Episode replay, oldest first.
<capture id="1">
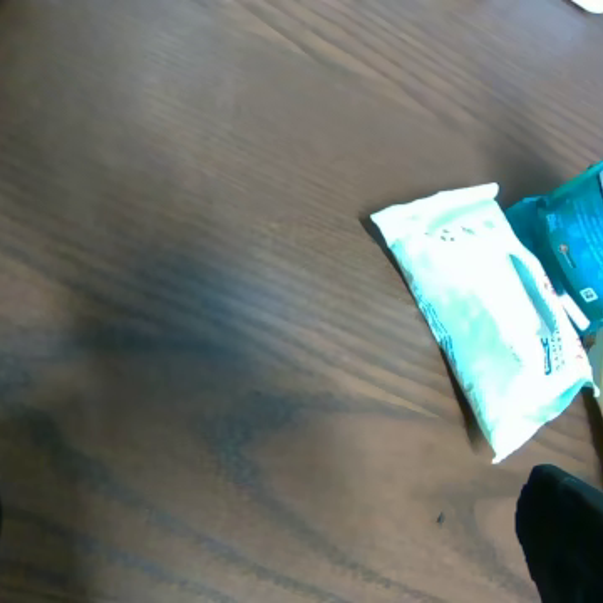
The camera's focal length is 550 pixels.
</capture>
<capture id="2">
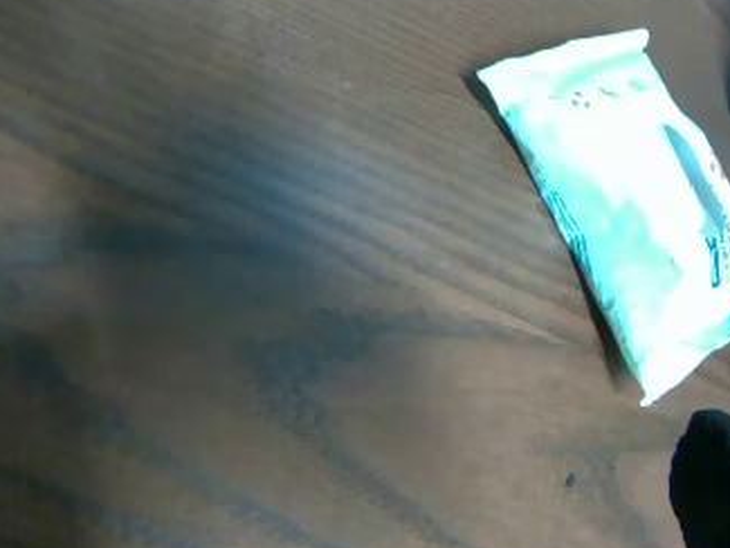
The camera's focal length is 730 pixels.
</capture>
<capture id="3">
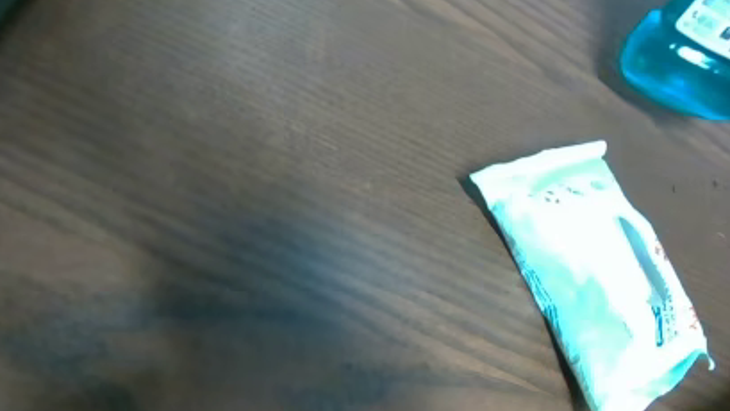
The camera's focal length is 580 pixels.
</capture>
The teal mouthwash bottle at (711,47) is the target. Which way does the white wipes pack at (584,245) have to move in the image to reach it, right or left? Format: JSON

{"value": "right"}

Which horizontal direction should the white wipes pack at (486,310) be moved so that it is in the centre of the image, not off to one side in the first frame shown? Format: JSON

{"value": "left"}

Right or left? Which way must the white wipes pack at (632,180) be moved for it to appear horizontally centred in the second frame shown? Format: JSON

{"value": "left"}

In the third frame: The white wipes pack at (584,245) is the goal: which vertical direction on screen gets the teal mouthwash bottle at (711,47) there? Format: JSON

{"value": "down"}

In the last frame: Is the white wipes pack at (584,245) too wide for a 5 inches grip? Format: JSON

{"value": false}

